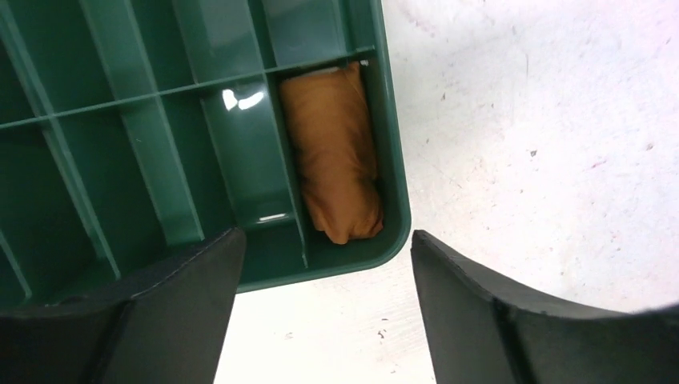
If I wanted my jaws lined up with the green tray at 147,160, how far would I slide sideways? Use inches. 5.5 in left
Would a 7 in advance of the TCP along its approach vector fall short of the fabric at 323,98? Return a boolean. False
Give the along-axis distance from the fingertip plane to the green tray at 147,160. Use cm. Approx. 10.3 cm
